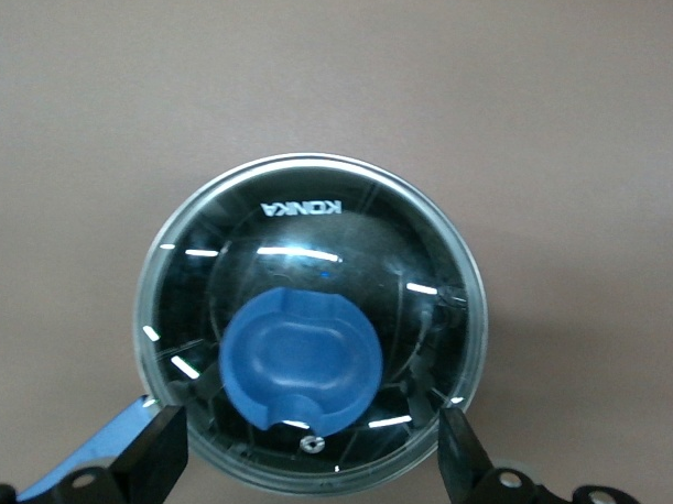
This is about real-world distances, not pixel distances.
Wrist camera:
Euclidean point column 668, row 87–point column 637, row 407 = 22 cm
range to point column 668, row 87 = 28 cm
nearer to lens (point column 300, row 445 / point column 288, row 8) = point column 300, row 445
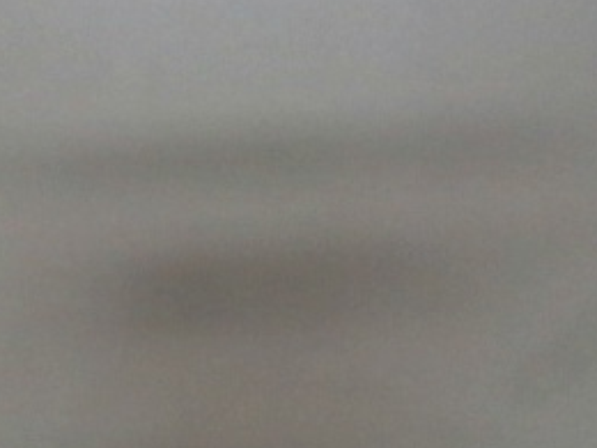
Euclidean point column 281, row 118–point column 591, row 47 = 19 cm
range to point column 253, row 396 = 61 cm
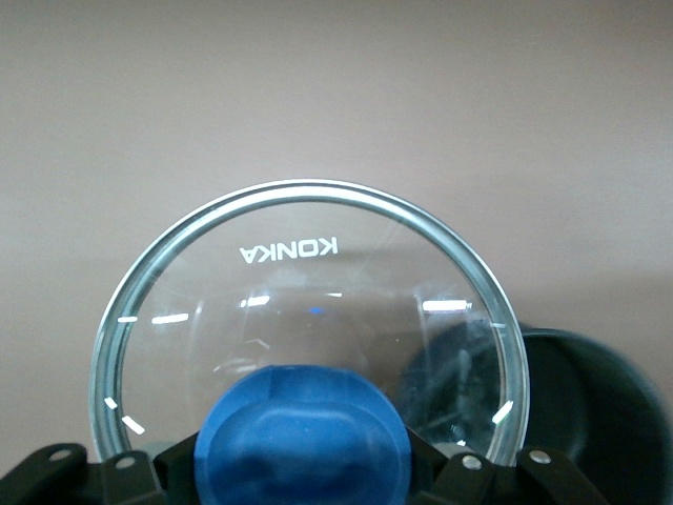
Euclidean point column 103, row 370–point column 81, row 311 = 20 cm
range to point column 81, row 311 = 32 cm
